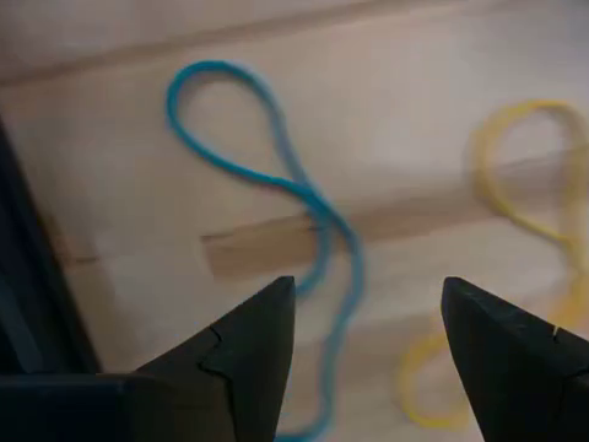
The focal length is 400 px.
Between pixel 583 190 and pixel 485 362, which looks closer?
pixel 485 362

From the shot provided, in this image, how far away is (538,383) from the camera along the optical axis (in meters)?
0.061

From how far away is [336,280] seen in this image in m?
0.169

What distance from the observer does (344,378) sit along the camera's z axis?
0.186 meters

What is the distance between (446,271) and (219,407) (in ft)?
0.480

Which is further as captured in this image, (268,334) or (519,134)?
(519,134)

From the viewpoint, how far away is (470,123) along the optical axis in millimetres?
158

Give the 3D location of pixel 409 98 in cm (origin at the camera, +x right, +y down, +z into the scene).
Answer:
(4.5, -4.7, 15.1)

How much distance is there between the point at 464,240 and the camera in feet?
0.567

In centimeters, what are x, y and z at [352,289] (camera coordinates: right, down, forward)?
(2.6, 3.0, 17.2)

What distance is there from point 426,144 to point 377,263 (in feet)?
0.177

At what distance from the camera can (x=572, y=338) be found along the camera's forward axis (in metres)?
0.064

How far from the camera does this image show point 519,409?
66 millimetres

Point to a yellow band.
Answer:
[547,221]

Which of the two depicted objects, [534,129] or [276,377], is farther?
[534,129]

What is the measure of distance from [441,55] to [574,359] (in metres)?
0.125

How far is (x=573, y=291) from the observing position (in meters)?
0.193

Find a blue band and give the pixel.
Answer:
[296,188]

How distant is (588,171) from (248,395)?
0.188 meters
